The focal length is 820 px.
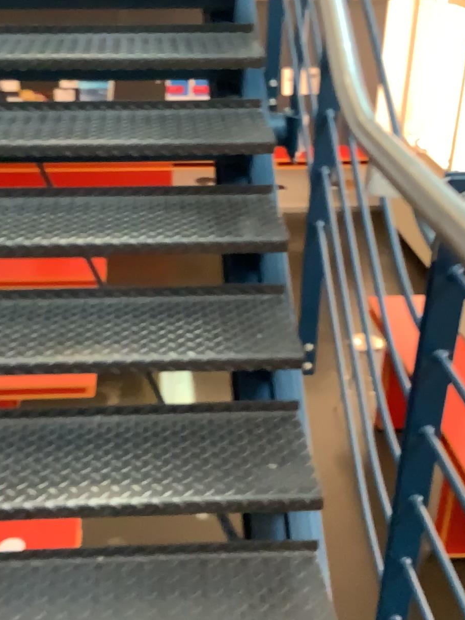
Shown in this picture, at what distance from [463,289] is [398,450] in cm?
32

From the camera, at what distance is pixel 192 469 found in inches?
71.1

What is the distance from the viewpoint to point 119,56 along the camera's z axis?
8.51ft

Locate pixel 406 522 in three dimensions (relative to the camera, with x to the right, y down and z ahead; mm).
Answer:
(280, 343, 1342)

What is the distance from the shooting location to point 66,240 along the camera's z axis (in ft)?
6.86

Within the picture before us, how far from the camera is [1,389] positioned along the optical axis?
1.84 m

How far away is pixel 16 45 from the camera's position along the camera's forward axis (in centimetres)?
255

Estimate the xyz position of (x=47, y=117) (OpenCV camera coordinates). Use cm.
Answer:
(-54, -56, 239)

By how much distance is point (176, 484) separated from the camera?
5.76 feet

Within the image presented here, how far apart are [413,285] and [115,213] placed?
3.60 ft

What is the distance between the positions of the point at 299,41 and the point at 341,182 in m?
0.31

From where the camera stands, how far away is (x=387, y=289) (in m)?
1.42

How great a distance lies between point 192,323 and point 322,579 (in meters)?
0.67

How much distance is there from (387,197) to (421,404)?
0.37 meters

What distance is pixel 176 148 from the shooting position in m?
2.27

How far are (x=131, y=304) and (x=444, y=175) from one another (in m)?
1.21

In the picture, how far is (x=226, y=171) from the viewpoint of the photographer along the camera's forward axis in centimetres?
231

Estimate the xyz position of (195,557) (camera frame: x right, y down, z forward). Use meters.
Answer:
(-0.08, 0.54, 1.79)
